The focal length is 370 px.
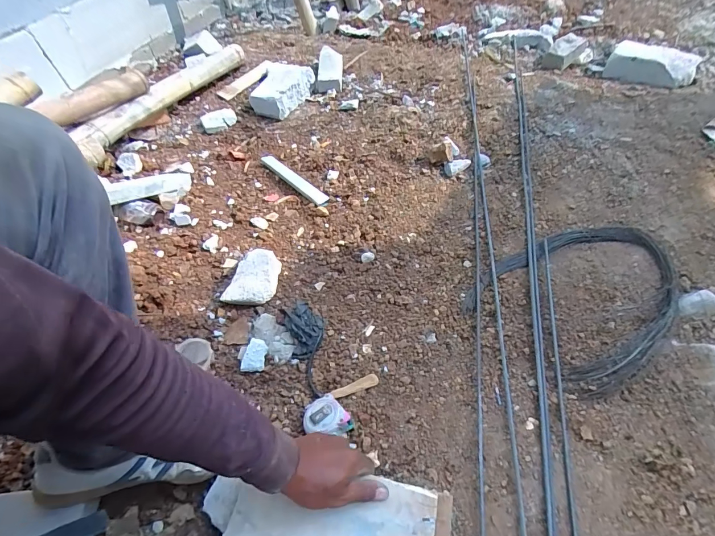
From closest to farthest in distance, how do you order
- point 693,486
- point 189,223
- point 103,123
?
point 693,486, point 189,223, point 103,123

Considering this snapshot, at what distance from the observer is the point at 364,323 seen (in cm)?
70.1

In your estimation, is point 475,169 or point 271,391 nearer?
point 271,391

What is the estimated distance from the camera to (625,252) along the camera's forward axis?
2.418 feet

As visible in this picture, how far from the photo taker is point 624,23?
139.1 cm

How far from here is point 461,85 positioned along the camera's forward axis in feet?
3.78

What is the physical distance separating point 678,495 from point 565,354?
0.722 feet

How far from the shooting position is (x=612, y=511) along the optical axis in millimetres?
490

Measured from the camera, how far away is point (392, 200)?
88.6 cm

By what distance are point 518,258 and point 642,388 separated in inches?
11.66

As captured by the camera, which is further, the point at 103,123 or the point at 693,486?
the point at 103,123

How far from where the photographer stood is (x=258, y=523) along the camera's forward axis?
0.45 meters

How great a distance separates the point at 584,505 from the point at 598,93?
3.740 ft

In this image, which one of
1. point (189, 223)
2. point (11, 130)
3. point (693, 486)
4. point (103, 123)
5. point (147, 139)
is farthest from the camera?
point (147, 139)

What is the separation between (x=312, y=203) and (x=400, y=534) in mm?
686

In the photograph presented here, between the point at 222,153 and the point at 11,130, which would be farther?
the point at 222,153

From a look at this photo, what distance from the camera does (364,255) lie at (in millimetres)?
785

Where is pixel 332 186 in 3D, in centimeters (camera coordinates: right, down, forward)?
(-6.4, -20.8, 94.1)

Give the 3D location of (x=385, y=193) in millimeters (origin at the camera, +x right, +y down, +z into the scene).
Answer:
(69, -184, 900)

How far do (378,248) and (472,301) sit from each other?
0.746ft

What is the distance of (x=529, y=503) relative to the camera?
499 millimetres

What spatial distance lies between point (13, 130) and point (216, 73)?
1221 millimetres

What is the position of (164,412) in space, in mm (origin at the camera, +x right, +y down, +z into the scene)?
(-164, 122, 311)
